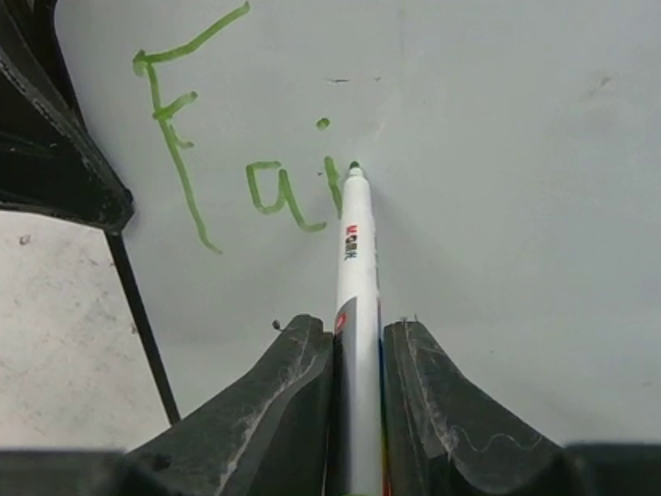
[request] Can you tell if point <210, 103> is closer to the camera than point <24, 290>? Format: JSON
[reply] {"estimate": true}
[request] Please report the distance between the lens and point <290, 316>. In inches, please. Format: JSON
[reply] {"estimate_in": 10.0}
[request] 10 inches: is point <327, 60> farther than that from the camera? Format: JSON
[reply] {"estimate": false}
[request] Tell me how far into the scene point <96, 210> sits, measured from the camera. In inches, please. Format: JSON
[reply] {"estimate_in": 9.1}
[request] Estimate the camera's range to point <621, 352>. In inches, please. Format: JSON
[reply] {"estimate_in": 9.3}
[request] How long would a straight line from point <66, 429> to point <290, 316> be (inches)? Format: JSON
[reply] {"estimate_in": 6.5}
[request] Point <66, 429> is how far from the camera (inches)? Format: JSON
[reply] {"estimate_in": 13.8}
